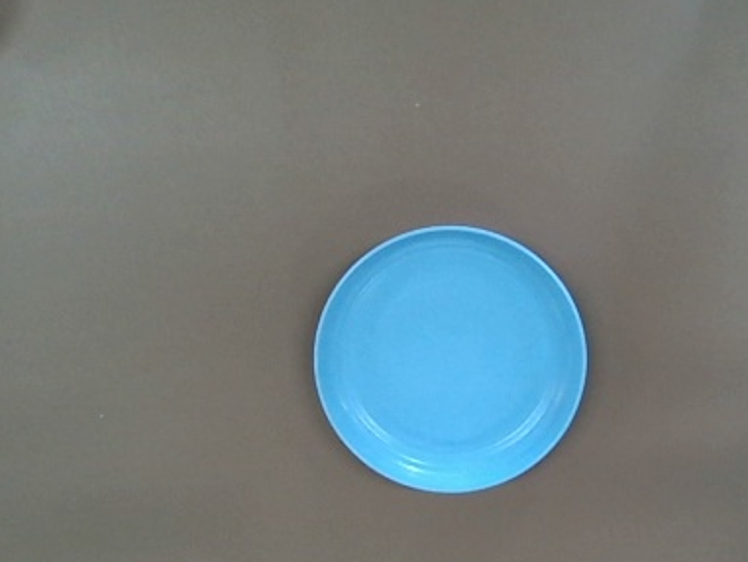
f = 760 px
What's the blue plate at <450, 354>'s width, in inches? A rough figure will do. It's about 8 in across.
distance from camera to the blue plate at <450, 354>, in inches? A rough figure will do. About 23 in.
